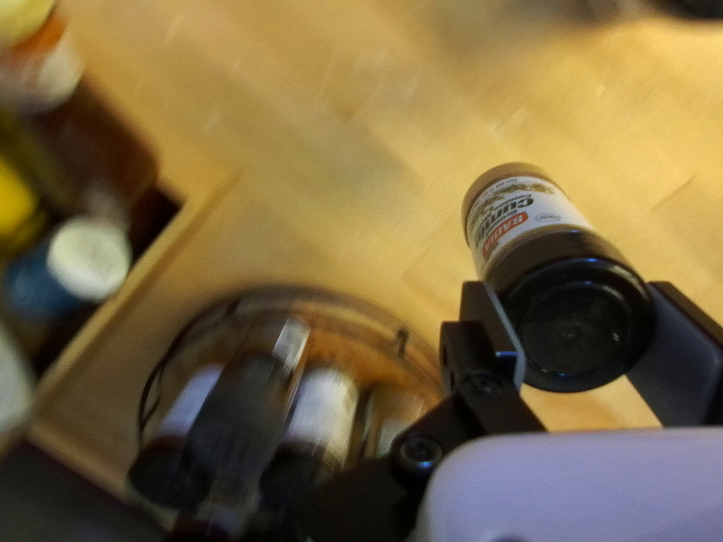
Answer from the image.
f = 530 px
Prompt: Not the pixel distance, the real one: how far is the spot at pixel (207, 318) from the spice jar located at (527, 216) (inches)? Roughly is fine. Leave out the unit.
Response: 10

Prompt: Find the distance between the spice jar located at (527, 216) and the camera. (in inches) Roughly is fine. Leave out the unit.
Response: 7

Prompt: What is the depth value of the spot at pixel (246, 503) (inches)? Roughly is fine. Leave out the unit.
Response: 12

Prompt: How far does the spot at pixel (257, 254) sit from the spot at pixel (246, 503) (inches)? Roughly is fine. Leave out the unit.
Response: 6

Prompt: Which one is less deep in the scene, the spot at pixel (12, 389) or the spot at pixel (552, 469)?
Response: spot at pixel (552, 469)

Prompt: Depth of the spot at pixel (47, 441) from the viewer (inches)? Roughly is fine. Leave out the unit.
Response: 18

